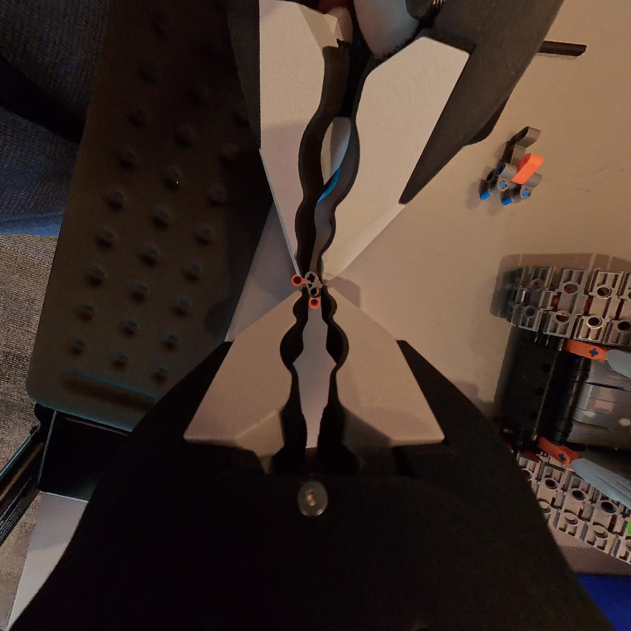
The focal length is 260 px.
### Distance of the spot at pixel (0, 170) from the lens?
That's 14.4 cm.

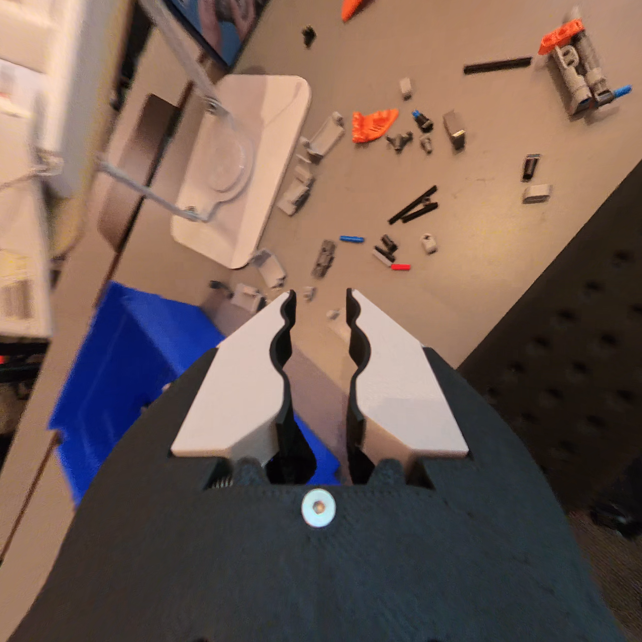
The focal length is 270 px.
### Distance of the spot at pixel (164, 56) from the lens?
That's 43.0 cm.

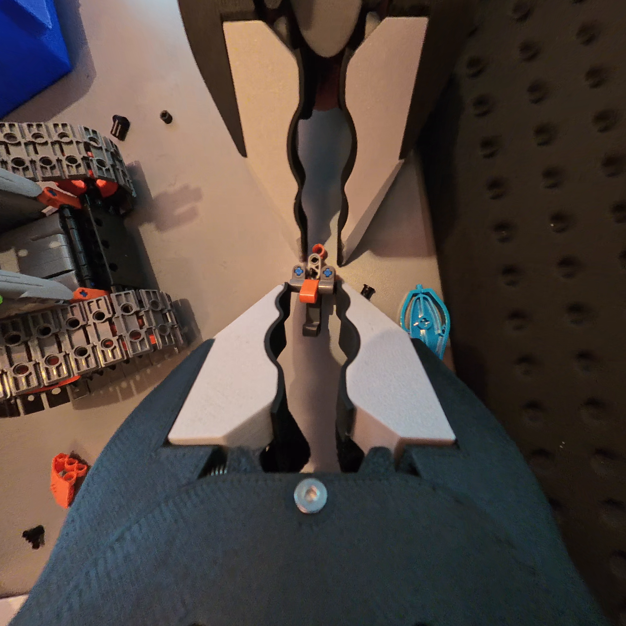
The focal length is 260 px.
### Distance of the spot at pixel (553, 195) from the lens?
That's 12.4 cm.

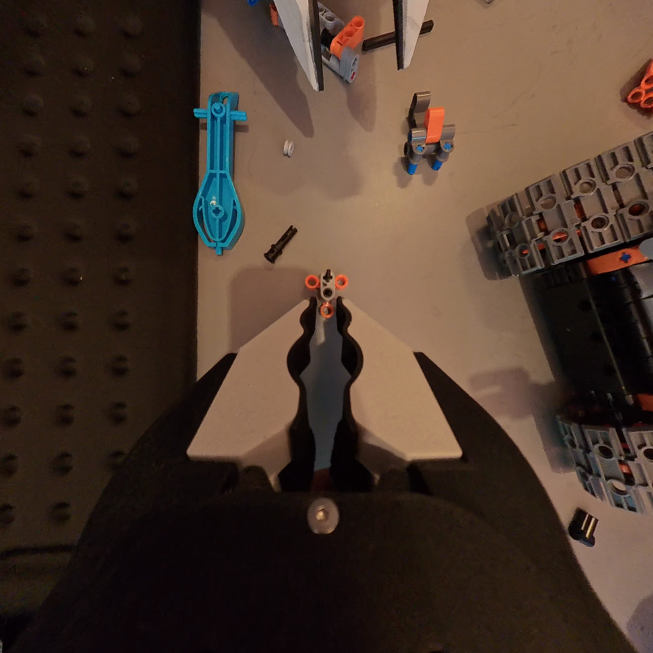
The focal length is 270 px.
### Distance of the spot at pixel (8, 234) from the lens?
That's 13.2 cm.

